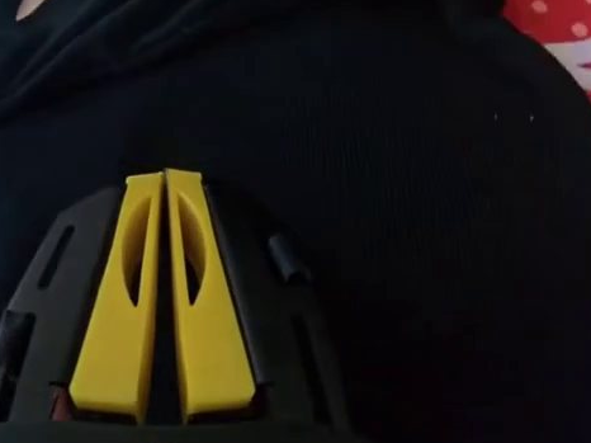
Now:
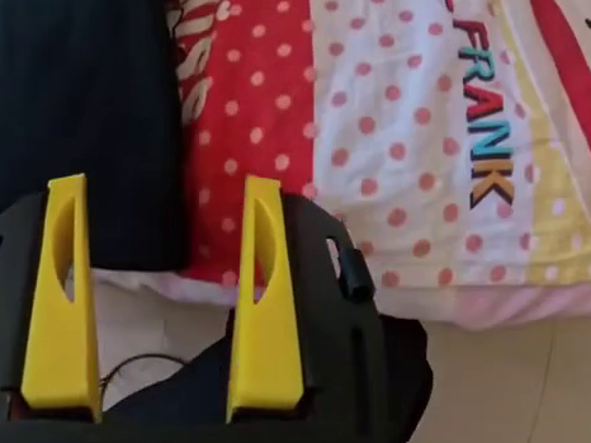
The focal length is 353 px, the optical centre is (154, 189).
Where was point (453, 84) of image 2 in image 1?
out of view
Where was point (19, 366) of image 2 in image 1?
on the gripper
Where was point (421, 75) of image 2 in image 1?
out of view
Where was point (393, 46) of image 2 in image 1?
out of view
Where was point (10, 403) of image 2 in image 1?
on the gripper
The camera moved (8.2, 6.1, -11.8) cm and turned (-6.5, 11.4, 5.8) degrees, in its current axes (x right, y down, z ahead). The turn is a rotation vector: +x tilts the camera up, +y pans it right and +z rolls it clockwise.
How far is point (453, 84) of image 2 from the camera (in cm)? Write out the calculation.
Match in image 1: out of view, so can't triangulate
Depth by eye ≈ 12.0 cm
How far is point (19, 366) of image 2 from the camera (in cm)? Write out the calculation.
Match in image 1: it moves with the camera, so can't triangulate
Depth by eye ≈ 6.3 cm
